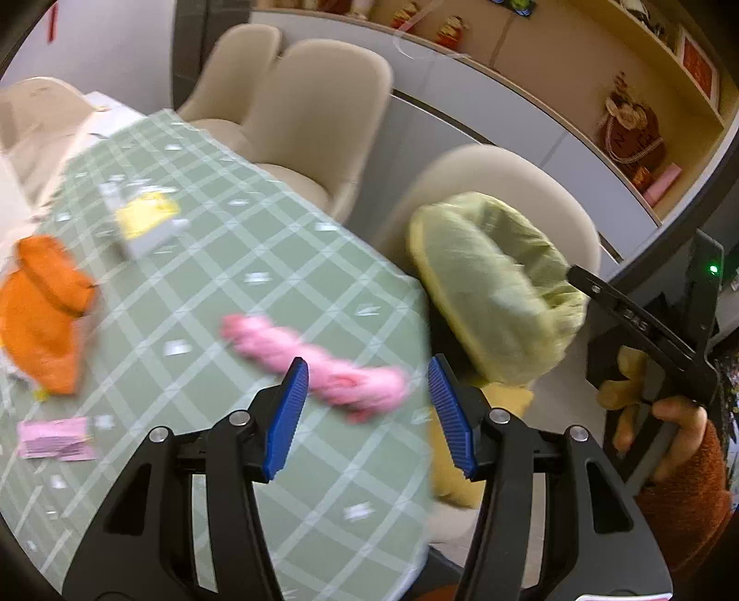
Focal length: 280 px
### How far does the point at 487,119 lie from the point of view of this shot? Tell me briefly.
The camera sees the point at 487,119 at a depth of 63.4 cm.

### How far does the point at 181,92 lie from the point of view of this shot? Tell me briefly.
The camera sees the point at 181,92 at a depth of 114.0 cm.

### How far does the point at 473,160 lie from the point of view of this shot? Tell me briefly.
The camera sees the point at 473,160 at a depth of 34.5 cm.

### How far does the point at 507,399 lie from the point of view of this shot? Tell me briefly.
The camera sees the point at 507,399 at a depth of 48.4 cm.

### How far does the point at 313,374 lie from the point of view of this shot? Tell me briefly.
The camera sees the point at 313,374 at a depth of 19.8 cm.

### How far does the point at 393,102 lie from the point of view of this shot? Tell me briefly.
The camera sees the point at 393,102 at a depth of 73.9 cm.

